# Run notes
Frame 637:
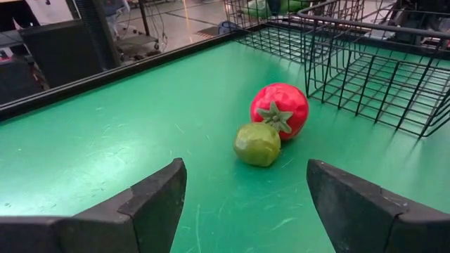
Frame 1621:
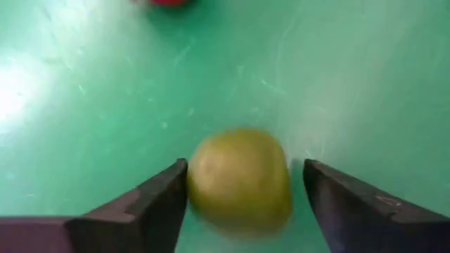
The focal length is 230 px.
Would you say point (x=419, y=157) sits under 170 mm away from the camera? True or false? True.
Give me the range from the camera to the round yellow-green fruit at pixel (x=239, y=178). Depth: 88 mm.
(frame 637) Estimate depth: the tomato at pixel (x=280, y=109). Somewhere near 249 mm.
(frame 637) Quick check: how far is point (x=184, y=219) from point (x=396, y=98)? roughly 354 mm
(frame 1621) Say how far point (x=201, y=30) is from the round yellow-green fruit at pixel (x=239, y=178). They're about 99 mm apart.
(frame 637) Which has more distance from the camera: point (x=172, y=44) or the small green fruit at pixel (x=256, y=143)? Point (x=172, y=44) is farther.
